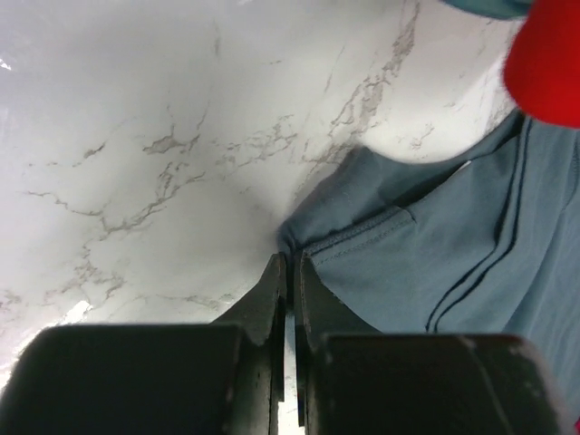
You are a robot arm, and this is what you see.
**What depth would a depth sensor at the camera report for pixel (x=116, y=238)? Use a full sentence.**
Pixel (x=116, y=238) sits 123 mm from the camera.

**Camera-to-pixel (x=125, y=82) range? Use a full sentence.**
Pixel (x=125, y=82) appears at a camera distance of 112 mm.

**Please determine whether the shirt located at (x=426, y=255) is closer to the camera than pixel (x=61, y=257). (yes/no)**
No.

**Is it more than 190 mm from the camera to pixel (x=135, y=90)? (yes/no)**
No.

